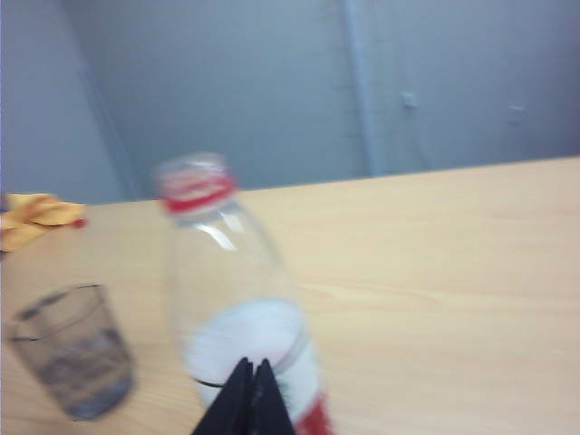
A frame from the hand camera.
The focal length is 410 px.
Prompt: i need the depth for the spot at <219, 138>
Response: It's 226.6 centimeters away.

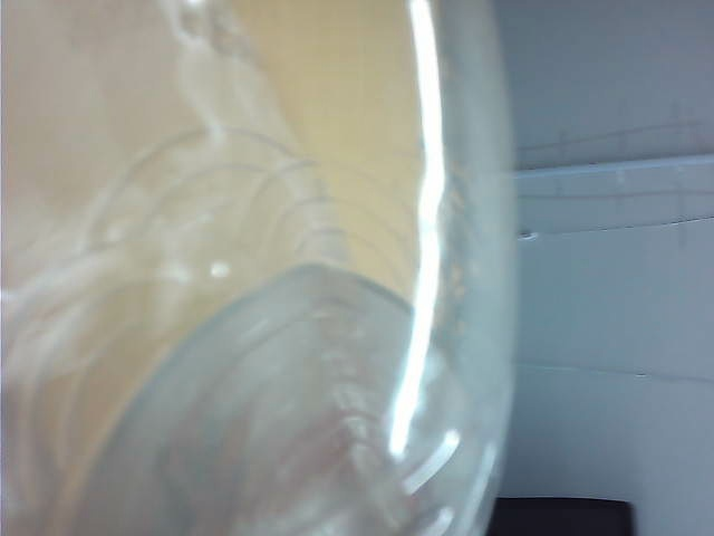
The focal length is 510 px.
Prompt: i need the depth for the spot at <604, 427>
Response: It's 156.5 centimeters away.

